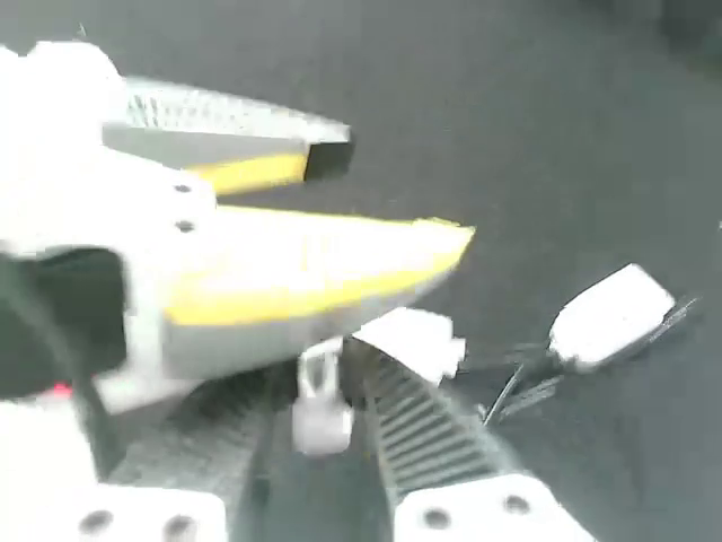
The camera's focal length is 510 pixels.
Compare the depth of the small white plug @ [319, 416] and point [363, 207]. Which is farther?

point [363, 207]

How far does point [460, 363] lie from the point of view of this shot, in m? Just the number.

0.264

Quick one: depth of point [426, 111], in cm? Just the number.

34.9

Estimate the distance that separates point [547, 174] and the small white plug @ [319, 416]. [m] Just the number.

0.257

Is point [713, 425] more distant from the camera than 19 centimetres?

yes

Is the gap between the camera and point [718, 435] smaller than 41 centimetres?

yes

